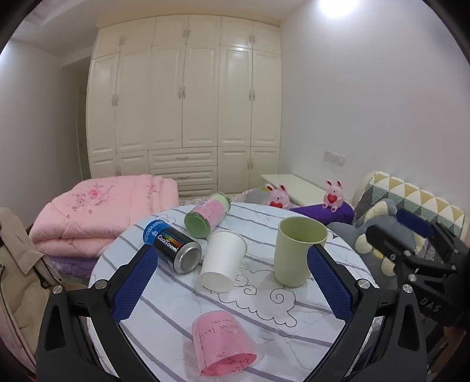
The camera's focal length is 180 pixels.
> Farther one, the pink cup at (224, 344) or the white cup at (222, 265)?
The white cup
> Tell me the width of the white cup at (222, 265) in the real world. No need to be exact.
6cm
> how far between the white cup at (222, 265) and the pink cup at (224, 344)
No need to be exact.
13cm
